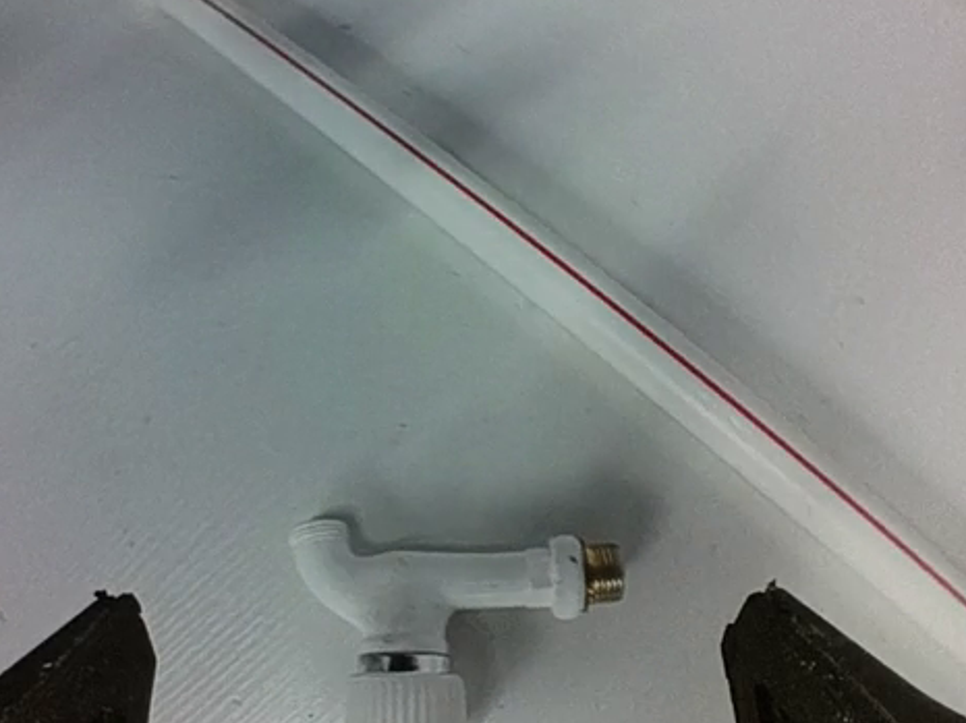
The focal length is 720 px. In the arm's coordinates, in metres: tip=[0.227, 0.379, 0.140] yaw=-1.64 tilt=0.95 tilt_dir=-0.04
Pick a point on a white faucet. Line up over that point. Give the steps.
White faucet: at (432, 587)
Where the gripper would land: (463, 637)
Error right in the picture ~ -0.009 m
Error up in the picture ~ 0.016 m
Picture right, in the arm's axes = (cos(yaw), sin(yaw)) = (cos(-1.64), sin(-1.64)) = (-0.069, -0.998)
Picture up, in the arm's axes = (-sin(yaw), cos(yaw)) = (0.998, -0.069)
Move = error right * picture right + error up * picture up = -0.009 * (-0.069, -0.998) + 0.016 * (0.998, -0.069) = (0.017, 0.008) m
Goal = tip + move = (0.227, 0.379) + (0.017, 0.008) = (0.244, 0.387) m
Distance to move = sqrt(0.017**2 + 0.008**2) = 0.019 m
Already lined up (within 0.02 m)? 0.019 < 0.02, so yes
